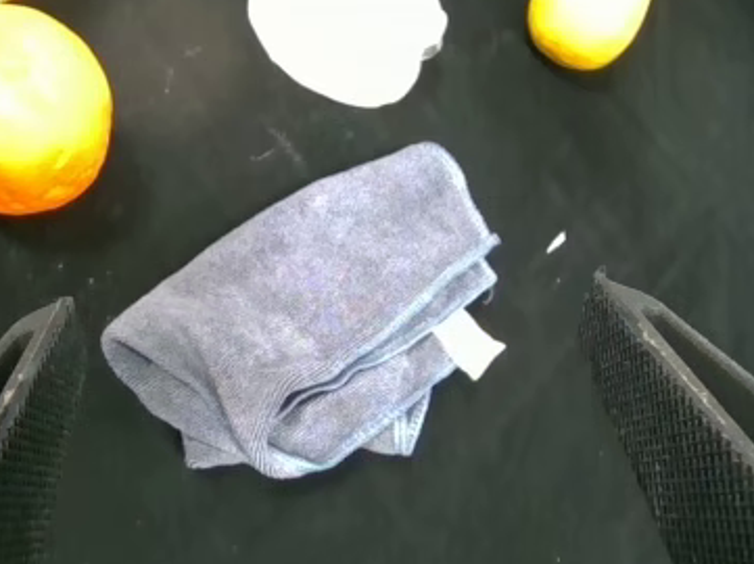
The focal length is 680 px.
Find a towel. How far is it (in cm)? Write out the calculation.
Location: (312, 318)
Endpoints: (252, 217), (408, 452)
Apparent span = √((408 − 252)² + (452 − 217)²) = 282 px
True span ≈ 12.0 cm
Depth = focal length × true span ÷ apparent span = 680 × 12.0 ÷ 282 = 28.9 cm
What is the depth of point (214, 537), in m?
0.258
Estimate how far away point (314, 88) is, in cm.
34.8
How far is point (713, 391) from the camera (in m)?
0.096
